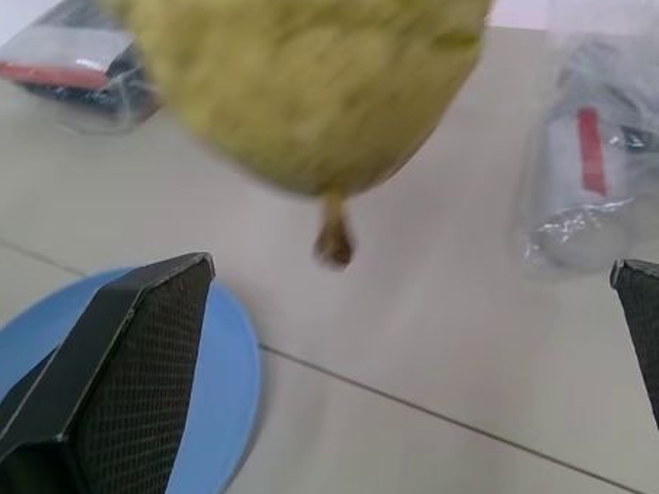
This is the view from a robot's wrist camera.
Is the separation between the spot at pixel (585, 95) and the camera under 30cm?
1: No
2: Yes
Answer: 1: No
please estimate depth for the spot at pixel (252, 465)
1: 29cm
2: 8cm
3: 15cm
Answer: 1: 29cm
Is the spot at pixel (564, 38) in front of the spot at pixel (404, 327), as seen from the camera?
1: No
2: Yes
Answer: 1: No
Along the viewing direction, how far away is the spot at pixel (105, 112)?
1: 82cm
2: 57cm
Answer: 2: 57cm
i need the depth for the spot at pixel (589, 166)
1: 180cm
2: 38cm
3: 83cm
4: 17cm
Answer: 2: 38cm
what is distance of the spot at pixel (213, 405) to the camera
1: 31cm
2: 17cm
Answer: 1: 31cm
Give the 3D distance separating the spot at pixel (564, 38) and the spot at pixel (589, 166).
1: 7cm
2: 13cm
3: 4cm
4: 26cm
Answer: 2: 13cm
